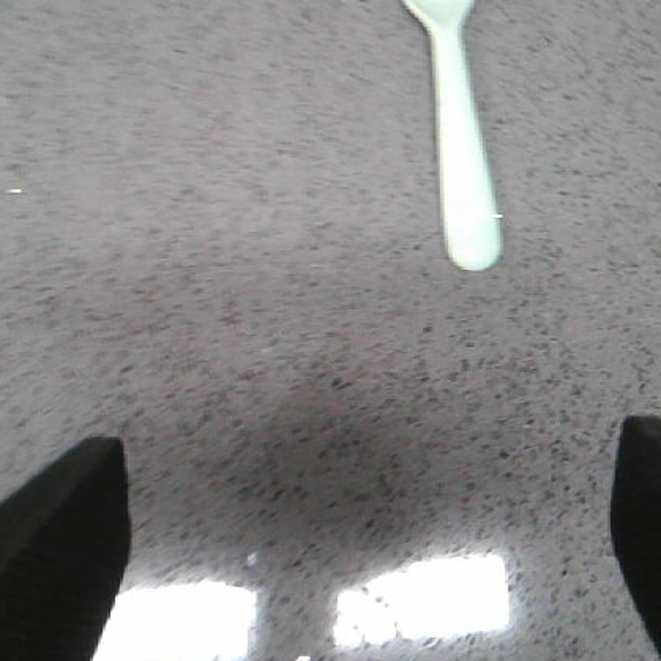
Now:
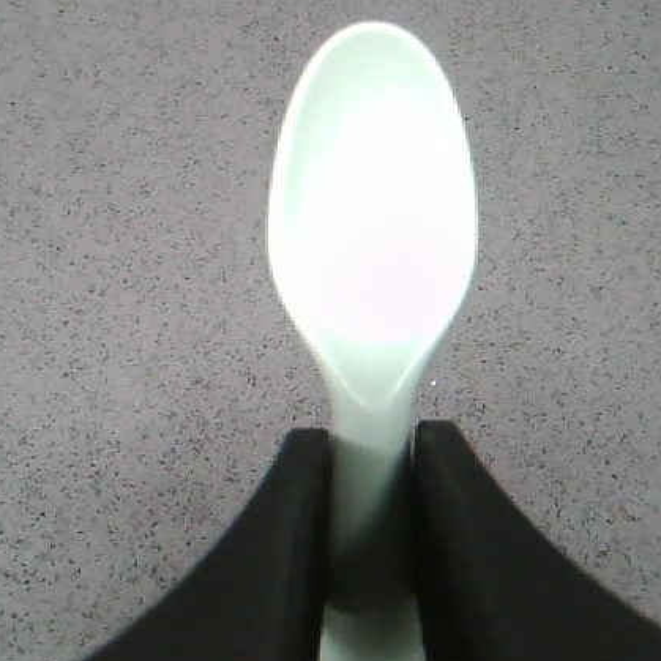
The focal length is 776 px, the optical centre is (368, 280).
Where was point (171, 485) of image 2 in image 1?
[151, 320]
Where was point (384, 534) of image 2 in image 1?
moved
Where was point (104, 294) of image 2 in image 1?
[64, 64]
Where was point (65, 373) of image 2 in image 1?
[10, 165]
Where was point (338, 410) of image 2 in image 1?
moved
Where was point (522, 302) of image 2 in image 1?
[617, 119]
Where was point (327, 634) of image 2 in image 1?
moved
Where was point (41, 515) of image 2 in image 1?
out of view
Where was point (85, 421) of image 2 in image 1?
[38, 232]
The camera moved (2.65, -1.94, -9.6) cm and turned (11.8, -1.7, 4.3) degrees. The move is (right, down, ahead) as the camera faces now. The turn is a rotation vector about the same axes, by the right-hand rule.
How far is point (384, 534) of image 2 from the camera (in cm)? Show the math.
Same point in image 1: it moved, so can't triangulate
Estimated depth: about 10.7 cm
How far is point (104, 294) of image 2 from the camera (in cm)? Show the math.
Same point in image 1: (64, 64)
Lens distortion: small
Without the rotation = (64, 64) rotated by (-11.8, 1.7, -4.3) degrees = (91, 252)
Parallax in y = 252 - 294 = -42 px
Pixels from centre = 252 - 280 = -28 px
Depth = (focal length * move down - pixels from centre * move ahead) / parallax = (776 * (-1.94) - (-28) * (-9.6)) / (-42) = (-1505.44 - 268.8) / (-42) = -1774.24 / (-42) = 42.2 cm
